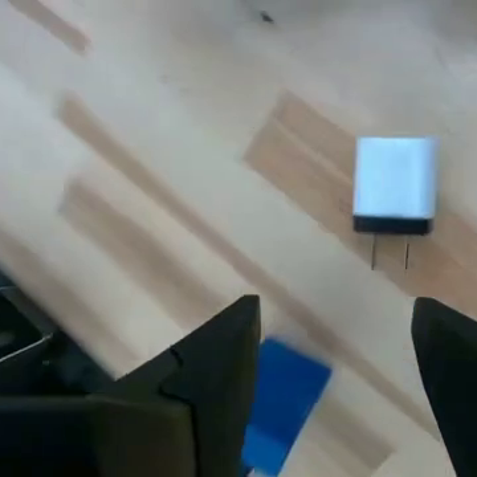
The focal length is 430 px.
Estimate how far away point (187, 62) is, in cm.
19.8
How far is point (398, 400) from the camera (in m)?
0.19
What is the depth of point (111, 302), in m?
0.23
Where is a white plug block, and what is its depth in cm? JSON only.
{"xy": [395, 179], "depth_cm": 15.0}
